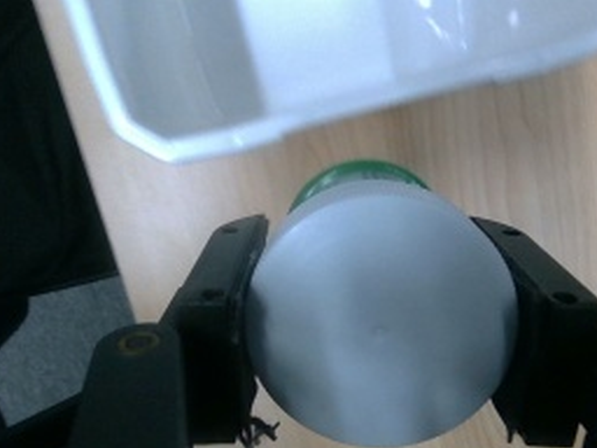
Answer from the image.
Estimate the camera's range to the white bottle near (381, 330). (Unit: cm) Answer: 8.0
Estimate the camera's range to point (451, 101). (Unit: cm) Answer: 28.8
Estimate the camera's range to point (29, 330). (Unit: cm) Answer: 94.2
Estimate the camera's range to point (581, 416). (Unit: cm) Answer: 7.6
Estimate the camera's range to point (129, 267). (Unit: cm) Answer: 30.3
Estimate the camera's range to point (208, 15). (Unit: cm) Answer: 27.2
